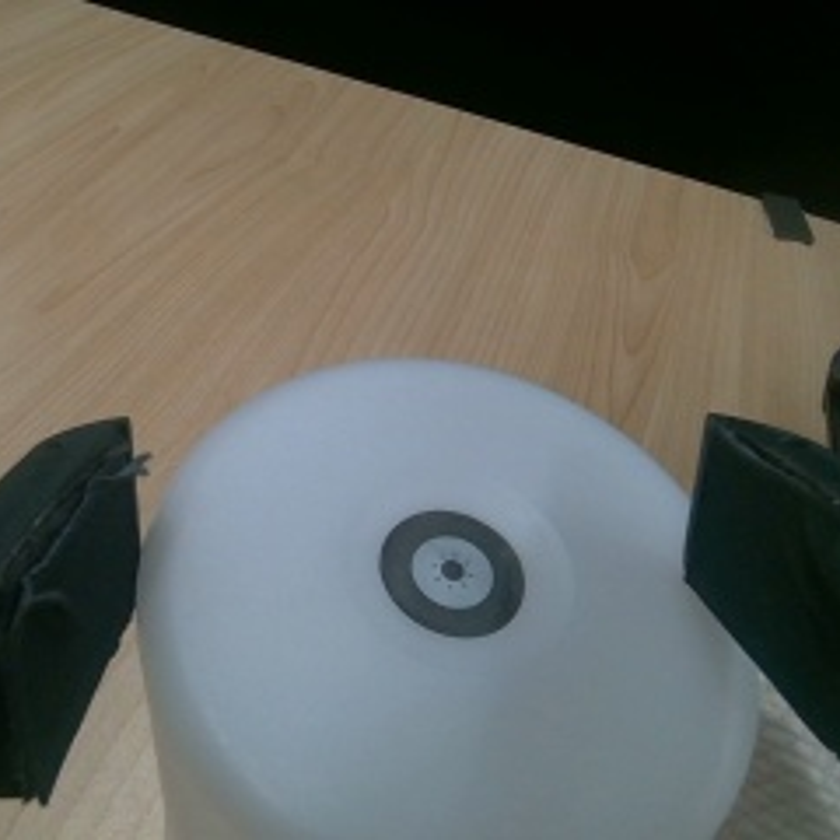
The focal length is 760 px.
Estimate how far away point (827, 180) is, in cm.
49.4
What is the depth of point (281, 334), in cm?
30.7
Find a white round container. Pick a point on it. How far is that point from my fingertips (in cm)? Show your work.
Where the fingertips would meet: at (397, 470), depth ~ 11.4 cm
White round container: at (442, 666), depth ~ 8.4 cm
Forward = object depth - fingertip depth = 8.4 - 11.4 = -3.0 cm
Right of the fingertips ~ 0.3 cm
Down from the fingertips ~ 2.0 cm
Straight-line distance = sqrt(forward**2 + right**2 + down**2) = sqrt((-3.0)**2 + 0.3**2 + 2.0**2) = 3.6 cm
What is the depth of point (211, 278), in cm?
32.6
